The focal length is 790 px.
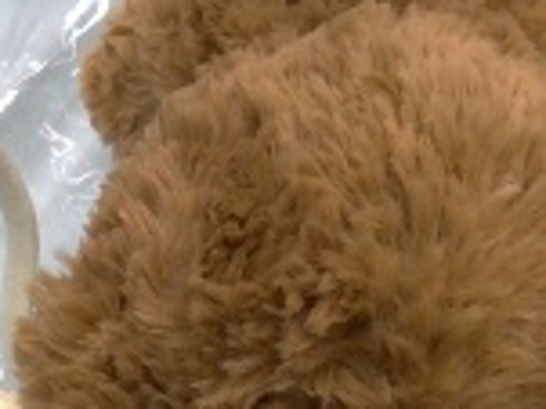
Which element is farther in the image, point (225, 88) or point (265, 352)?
point (225, 88)

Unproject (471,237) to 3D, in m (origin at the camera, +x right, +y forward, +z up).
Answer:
(0.033, 0.132, -0.006)

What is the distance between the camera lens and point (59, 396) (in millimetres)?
156

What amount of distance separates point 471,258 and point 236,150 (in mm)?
47

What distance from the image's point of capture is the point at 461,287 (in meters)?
0.130

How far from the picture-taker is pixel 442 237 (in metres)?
0.132

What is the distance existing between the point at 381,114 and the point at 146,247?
0.051m

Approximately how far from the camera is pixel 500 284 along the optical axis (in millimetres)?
131

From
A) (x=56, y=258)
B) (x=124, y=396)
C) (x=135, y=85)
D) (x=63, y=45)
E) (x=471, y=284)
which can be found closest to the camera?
(x=471, y=284)

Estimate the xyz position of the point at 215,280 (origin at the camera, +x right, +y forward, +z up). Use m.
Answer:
(-0.010, 0.139, -0.014)

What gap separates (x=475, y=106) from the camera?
14.2cm

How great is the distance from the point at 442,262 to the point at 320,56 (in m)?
0.049

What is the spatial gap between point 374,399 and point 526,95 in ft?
0.203

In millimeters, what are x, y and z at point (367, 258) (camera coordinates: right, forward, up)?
(15, 131, -9)

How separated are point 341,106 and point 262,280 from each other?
3.4cm

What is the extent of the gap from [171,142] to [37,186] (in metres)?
0.165

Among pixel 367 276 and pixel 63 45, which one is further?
pixel 63 45

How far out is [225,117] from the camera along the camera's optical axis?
0.503ft

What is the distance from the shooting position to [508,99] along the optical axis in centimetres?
14.4

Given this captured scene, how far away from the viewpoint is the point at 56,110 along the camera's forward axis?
336 mm

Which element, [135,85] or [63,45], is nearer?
[135,85]

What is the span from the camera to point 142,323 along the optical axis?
5.78 inches

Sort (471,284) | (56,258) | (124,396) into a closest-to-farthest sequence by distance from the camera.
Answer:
(471,284) < (124,396) < (56,258)
